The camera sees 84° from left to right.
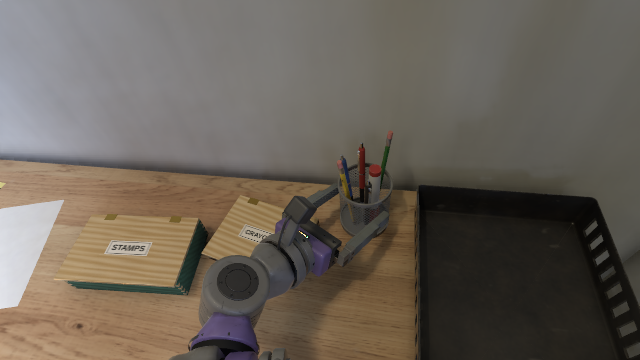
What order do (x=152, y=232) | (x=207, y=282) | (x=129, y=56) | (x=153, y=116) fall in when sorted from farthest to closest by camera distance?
(x=153, y=116)
(x=152, y=232)
(x=129, y=56)
(x=207, y=282)

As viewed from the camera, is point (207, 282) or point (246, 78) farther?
point (246, 78)

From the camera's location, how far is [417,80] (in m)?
0.475

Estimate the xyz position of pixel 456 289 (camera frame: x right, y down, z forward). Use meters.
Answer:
(0.196, 0.158, 0.511)

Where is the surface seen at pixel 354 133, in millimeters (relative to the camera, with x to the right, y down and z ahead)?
(55, -74, 568)

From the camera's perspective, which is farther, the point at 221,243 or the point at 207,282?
the point at 221,243

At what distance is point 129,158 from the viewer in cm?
72.2

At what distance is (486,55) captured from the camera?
1.419 feet

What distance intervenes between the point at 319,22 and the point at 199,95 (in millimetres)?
234

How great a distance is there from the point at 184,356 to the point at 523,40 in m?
0.486

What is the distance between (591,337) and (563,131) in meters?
0.274

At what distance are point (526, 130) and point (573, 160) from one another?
10.1 centimetres

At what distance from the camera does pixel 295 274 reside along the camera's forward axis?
0.413 metres

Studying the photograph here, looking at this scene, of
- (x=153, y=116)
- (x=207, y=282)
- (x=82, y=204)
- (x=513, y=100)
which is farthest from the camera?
(x=82, y=204)

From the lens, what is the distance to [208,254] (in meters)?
0.552

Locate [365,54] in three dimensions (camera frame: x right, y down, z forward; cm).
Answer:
(5.9, -16.2, 45.8)

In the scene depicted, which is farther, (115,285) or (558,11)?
(115,285)

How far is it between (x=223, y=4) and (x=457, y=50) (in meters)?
0.293

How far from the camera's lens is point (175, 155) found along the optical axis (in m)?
0.689

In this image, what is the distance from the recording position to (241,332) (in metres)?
0.326

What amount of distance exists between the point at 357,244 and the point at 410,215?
0.177m

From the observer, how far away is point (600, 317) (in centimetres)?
47.1

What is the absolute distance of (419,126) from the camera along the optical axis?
53.5 cm
